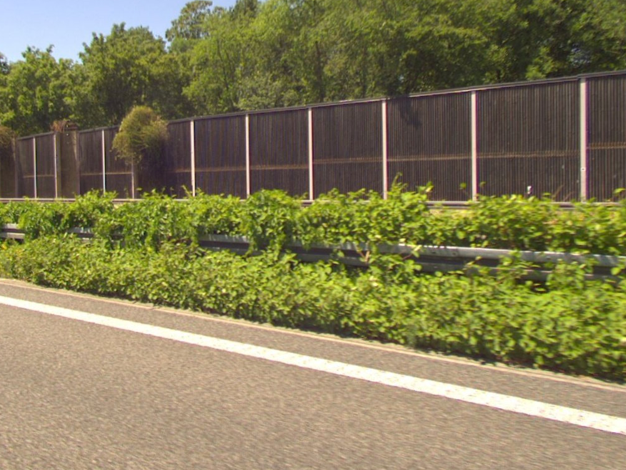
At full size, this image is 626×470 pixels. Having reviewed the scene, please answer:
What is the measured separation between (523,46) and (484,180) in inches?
606

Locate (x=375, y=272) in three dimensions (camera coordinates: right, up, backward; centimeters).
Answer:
(71, -42, -776)

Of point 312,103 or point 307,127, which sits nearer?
point 307,127

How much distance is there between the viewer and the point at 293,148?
32.2 metres

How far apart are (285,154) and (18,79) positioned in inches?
1027

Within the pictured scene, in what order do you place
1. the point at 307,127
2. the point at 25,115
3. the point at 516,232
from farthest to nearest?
the point at 25,115 > the point at 307,127 > the point at 516,232

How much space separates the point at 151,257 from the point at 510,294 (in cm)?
460

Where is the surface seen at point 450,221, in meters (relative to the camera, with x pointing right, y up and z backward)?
(1.54, 0.16, -7.57)

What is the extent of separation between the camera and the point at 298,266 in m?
8.25

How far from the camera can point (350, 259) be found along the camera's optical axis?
791cm

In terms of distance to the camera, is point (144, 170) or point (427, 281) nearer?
point (427, 281)

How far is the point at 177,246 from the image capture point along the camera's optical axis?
9.40 meters

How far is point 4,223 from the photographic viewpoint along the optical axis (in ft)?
39.1

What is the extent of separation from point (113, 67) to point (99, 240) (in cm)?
3182

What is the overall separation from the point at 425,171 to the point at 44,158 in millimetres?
28471

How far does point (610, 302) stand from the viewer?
6.31 metres

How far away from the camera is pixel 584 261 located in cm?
659

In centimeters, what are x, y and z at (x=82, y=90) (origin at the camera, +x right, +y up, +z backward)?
(-1562, 948, -4011)

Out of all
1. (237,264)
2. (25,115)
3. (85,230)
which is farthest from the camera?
(25,115)

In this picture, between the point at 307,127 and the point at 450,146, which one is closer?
the point at 450,146

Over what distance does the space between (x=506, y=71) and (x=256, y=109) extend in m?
16.7

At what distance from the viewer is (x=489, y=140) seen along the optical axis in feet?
89.5

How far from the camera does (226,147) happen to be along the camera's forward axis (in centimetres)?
3452
